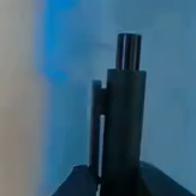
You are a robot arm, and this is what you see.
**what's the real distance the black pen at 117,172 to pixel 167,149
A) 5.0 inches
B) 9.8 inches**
A)

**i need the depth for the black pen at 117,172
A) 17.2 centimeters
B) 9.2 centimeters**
B)

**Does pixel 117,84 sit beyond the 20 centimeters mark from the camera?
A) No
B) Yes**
A)

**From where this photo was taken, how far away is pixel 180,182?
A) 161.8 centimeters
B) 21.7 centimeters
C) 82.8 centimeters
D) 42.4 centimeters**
B)

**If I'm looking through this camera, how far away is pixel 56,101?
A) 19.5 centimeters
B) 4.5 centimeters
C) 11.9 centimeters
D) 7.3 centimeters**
A)

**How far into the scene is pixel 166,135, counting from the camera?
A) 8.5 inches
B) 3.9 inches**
A)

